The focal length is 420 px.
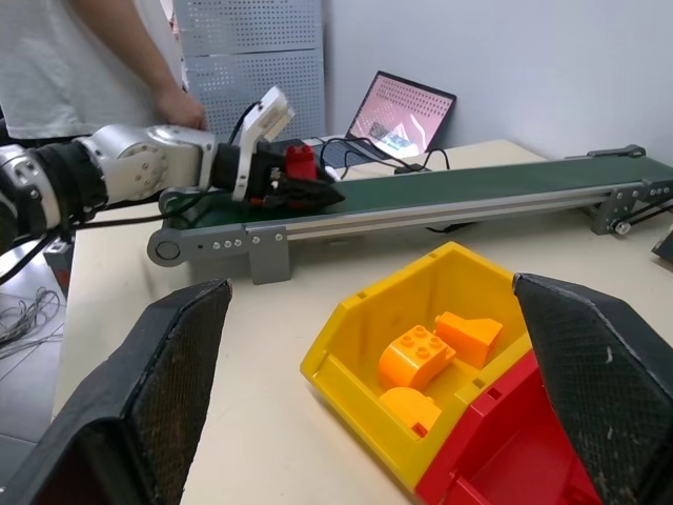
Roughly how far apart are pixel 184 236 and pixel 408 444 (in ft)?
0.886

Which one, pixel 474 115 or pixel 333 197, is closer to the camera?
pixel 333 197

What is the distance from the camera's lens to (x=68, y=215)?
33.4 centimetres

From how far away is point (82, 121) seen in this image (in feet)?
2.653

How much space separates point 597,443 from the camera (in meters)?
0.071

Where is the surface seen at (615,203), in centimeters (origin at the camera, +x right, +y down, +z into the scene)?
(35.9, -6.3, 51.3)

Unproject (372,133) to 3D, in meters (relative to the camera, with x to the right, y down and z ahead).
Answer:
(0.137, -0.381, 1.310)

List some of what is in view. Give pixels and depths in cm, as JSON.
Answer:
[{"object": "person", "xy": [106, 53], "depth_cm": 77.1}]

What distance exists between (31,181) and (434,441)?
1.088 ft

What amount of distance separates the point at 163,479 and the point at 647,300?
51.5cm

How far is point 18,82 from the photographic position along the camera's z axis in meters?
0.761

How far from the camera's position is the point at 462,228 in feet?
1.782

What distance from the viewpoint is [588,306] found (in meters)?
0.074

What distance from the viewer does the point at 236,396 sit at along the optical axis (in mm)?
324

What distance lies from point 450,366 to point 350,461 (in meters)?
0.116

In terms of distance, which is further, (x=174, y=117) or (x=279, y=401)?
(x=174, y=117)

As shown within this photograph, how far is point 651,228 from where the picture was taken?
550 millimetres

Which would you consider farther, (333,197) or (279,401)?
(333,197)
